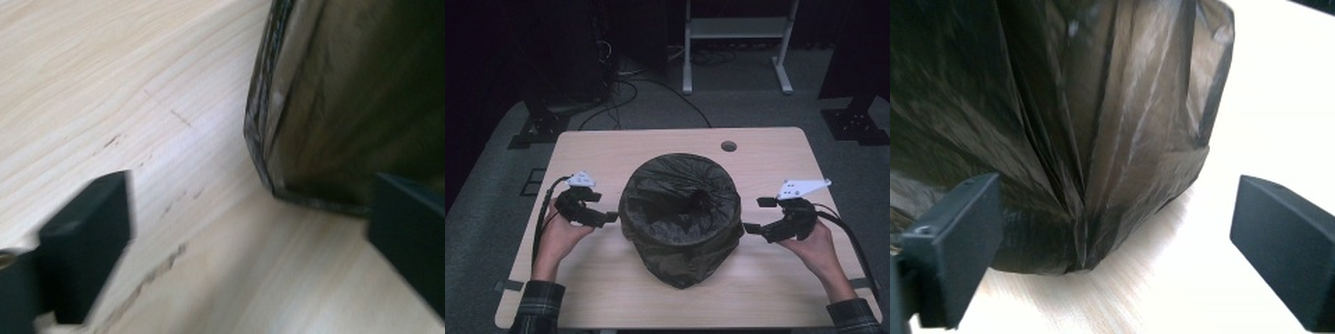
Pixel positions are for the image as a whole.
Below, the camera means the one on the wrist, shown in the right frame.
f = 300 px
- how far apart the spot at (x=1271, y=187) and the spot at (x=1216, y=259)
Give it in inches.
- Roughly 4.8 inches in a straight line.
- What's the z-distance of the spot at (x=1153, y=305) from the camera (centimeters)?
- 18.2 centimeters, roughly.
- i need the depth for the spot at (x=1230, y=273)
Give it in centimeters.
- Maybe 19.3 centimeters.
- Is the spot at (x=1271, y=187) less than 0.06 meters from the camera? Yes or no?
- No.
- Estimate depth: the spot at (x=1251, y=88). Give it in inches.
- Roughly 11.8 inches.
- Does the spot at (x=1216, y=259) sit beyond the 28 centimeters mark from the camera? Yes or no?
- No.
